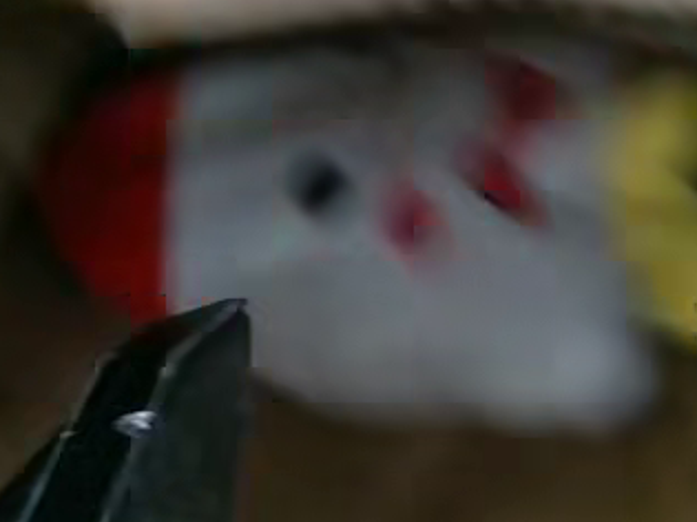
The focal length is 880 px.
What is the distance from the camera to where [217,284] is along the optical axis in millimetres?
127

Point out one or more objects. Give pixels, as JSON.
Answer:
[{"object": "white plush toy", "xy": [414, 228]}]

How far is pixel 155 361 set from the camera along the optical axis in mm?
78

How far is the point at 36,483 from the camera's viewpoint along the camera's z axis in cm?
6.7

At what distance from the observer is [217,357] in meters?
0.09

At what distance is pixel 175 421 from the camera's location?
0.07m

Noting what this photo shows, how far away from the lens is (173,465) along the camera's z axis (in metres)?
0.07
